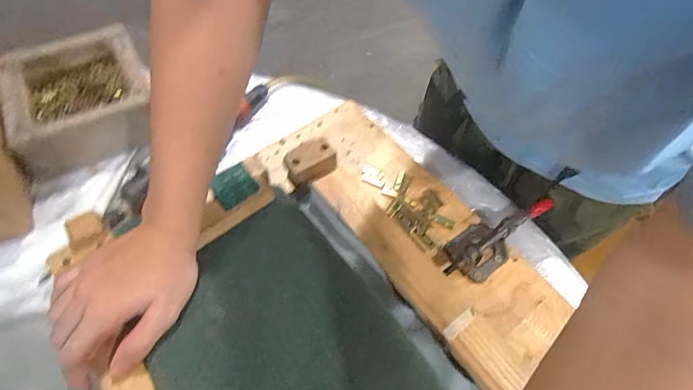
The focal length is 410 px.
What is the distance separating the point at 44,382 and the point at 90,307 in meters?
0.132

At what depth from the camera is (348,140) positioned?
0.572 meters

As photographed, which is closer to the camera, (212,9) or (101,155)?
(212,9)

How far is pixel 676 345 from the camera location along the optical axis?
0.152 meters

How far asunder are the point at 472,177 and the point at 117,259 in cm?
43.7

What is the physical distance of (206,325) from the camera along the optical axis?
0.368 m

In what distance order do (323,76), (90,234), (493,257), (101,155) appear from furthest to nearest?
(323,76), (101,155), (493,257), (90,234)

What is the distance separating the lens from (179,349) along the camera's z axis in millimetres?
360

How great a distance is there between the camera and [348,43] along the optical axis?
1.777 metres

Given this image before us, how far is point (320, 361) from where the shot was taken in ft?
1.170

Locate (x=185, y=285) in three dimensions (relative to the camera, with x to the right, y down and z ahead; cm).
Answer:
(-14.9, 8.3, 37.7)

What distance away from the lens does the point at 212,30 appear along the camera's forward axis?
0.313 metres

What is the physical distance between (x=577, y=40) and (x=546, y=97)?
66mm

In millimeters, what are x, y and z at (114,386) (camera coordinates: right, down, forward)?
(-201, 166, 354)

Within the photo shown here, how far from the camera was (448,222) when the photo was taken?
504 mm

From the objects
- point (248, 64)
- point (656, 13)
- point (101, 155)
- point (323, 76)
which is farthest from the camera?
point (323, 76)

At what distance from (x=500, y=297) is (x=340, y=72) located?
148.2 centimetres

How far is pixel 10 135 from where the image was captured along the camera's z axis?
46.3 cm

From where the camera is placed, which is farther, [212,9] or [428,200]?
[428,200]

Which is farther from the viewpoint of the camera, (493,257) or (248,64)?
(493,257)

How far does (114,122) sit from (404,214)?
379mm

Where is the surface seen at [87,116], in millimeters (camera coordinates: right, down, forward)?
(-313, -96, 495)

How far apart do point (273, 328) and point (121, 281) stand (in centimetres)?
13.7
